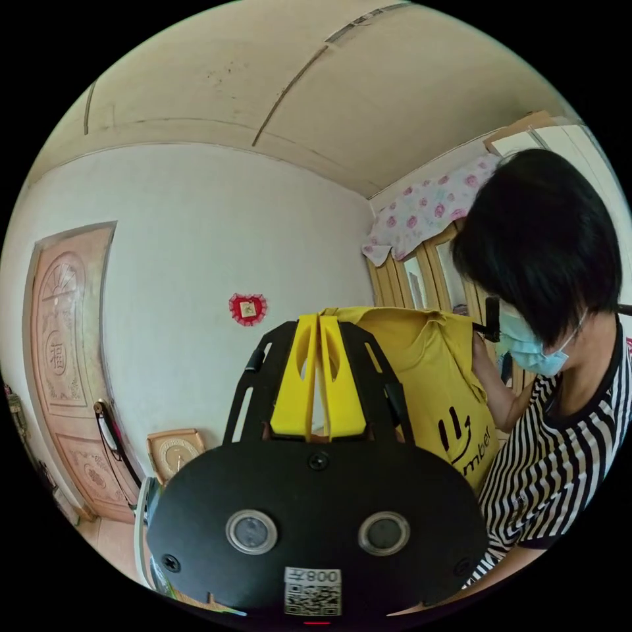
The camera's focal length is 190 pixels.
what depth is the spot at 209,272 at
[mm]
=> Roughly 973mm.
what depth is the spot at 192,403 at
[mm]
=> Roughly 822mm.
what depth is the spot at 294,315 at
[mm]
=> Roughly 1300mm.
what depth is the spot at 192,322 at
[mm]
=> Roughly 892mm.
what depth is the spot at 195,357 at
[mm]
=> Roughly 881mm.
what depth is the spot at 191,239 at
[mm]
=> Roughly 915mm.
